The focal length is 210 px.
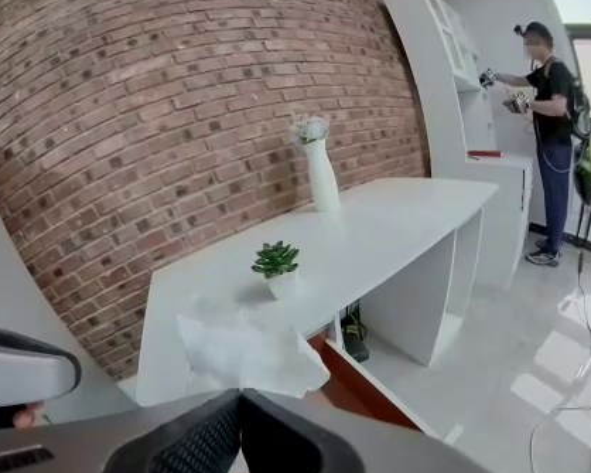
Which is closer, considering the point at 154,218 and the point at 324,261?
the point at 324,261

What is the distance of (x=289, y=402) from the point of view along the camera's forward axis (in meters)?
0.077

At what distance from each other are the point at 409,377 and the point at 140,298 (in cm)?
122.4

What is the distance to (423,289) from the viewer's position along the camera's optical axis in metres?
0.813

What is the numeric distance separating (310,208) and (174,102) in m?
0.648

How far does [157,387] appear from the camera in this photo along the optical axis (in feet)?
0.621

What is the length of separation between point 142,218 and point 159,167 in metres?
0.189

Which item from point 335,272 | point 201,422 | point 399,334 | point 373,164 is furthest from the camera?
point 373,164

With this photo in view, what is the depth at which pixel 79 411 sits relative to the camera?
28.3cm

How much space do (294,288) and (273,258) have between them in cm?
6.1

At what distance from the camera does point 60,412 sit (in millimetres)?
214

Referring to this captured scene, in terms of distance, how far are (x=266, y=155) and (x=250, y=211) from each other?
0.238 meters

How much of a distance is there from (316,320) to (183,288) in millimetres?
357

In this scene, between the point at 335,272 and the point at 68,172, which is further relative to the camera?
the point at 68,172

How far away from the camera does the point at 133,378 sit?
629 millimetres

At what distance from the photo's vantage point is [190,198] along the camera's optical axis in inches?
28.27

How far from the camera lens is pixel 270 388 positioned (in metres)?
0.100

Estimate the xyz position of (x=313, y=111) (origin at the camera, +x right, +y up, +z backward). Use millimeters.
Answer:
(97, 566, -961)

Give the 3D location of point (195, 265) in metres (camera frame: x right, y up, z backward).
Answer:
(-0.301, -0.081, -0.599)

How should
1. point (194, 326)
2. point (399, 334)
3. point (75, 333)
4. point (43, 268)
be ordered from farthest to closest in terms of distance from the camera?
point (399, 334), point (75, 333), point (43, 268), point (194, 326)

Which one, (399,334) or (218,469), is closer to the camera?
(218,469)

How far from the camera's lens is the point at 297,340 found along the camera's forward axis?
114 mm

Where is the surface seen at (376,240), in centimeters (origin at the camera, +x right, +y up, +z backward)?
(17.9, -0.4, -48.1)
